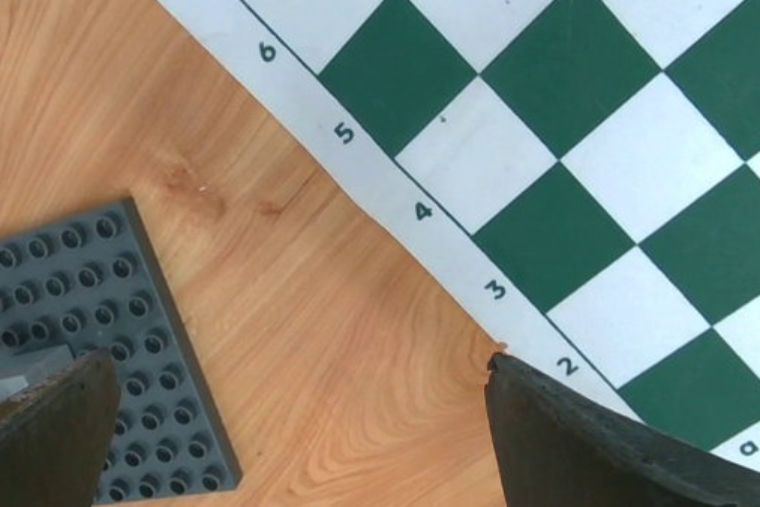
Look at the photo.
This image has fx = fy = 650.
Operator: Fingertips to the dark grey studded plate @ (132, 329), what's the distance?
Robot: I'd put it at 0.126 m.
